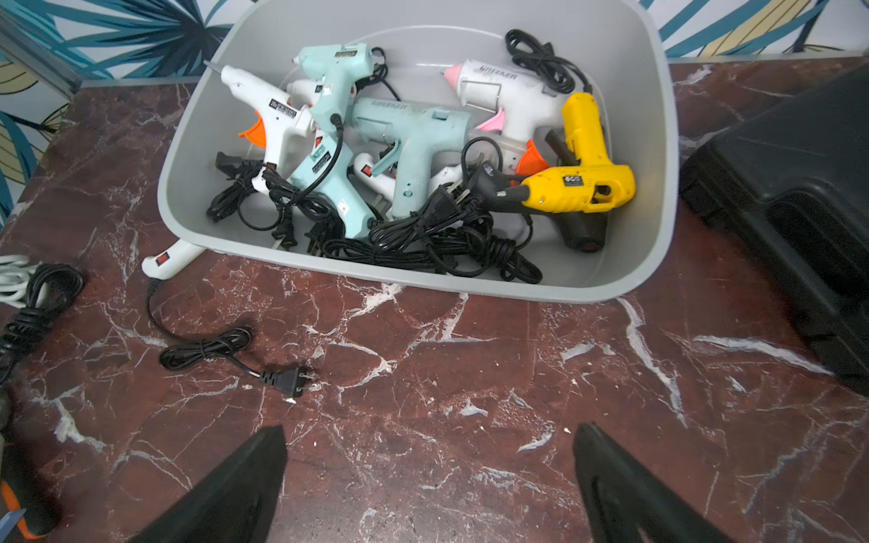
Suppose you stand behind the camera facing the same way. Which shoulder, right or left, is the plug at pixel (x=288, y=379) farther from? Right.
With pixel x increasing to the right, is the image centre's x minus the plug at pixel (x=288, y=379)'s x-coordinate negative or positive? Positive.
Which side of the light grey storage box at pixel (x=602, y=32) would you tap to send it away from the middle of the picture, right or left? Left.
